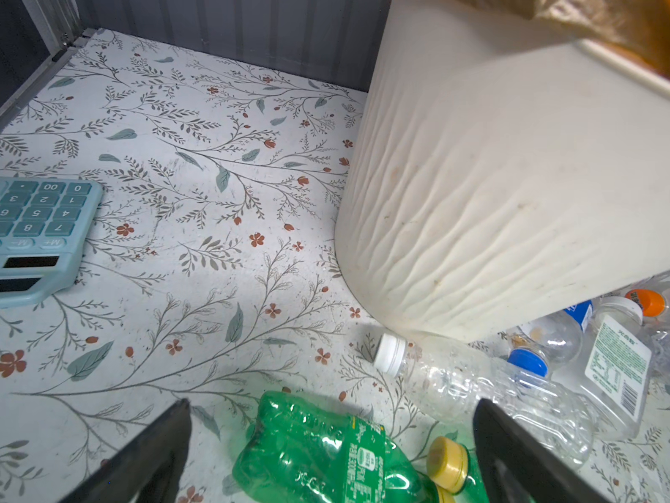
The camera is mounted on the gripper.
> The green bottle at (318, 459) stays put; if you carried the pale blue calculator at (5, 228) there, would you move it right or left across the image?
right
> Image-space vertical direction needed to move the pale blue calculator at (5, 228) onto the green bottle at (318, 459): up or down?
down
